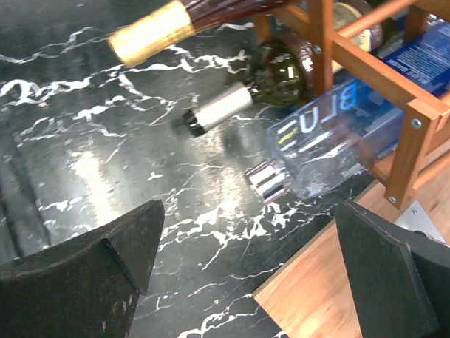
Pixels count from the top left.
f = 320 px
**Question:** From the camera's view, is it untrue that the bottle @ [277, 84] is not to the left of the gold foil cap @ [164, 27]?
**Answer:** No

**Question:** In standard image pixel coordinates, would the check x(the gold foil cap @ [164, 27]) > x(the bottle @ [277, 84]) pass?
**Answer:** No

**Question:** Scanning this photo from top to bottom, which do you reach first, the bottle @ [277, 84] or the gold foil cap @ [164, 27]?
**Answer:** The gold foil cap

